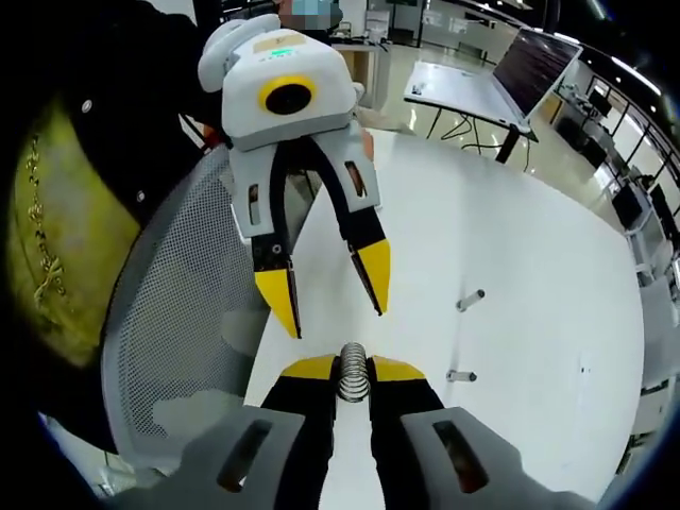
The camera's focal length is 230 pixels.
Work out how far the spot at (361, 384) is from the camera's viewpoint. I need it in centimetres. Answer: ~9.4 cm
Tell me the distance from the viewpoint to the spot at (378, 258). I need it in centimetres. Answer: ~13.8 cm
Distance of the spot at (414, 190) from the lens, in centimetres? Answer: ~38.3 cm
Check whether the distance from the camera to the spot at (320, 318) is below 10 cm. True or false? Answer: false
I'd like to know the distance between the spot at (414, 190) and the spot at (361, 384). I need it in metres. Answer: ~0.360 m
